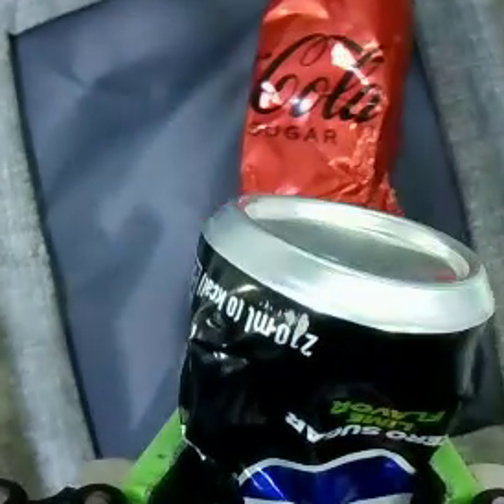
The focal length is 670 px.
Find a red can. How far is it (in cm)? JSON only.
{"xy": [322, 81], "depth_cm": 20.6}
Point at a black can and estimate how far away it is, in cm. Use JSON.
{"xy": [332, 378], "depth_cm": 10.5}
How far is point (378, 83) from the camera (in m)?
0.205
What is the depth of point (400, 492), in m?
0.117
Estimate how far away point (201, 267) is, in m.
0.118
